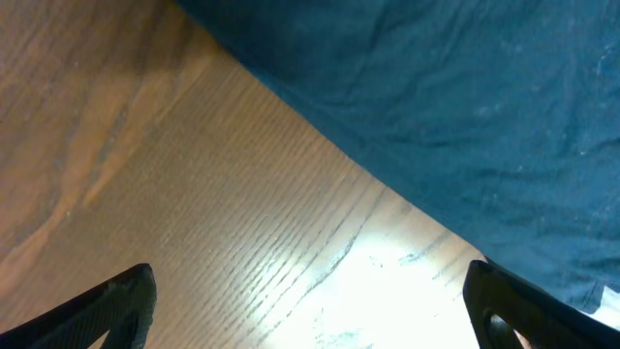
- Given 100 millimetres, is the point at column 220, row 15 nearer the camera than that? Answer in JSON.
- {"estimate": false}
- Given 90 millimetres, is the point at column 113, row 253 nearer the camera than that? Answer in JSON.
- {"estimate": false}
- Given 300 millimetres, is the point at column 72, row 155 nearer the camera than that? Answer in JSON.
- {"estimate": true}
